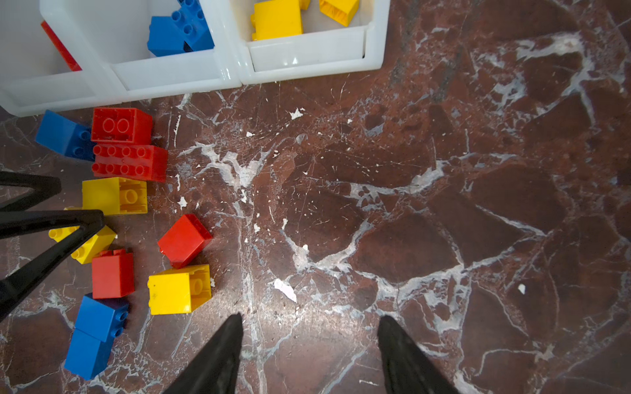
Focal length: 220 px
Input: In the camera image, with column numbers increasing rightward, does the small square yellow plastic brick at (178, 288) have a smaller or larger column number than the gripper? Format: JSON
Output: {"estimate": "smaller"}
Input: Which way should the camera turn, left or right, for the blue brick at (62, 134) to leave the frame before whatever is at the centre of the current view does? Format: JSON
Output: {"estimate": "right"}
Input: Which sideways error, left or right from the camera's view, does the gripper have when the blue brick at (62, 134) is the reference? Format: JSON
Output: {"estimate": "right"}
